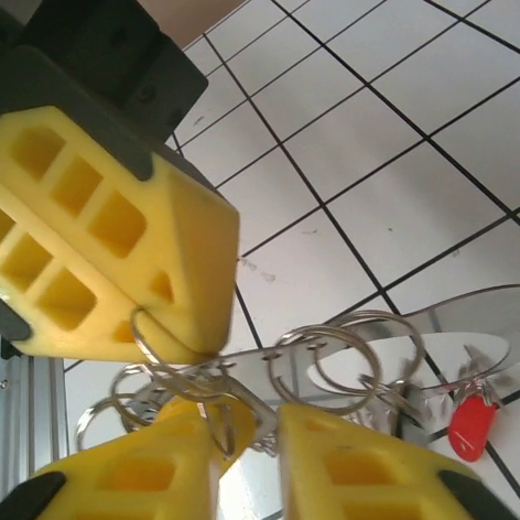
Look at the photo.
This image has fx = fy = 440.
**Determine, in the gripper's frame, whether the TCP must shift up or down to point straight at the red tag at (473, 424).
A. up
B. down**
B. down

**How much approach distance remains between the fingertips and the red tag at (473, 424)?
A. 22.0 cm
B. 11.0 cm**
B. 11.0 cm

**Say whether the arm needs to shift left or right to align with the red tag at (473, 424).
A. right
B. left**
A. right

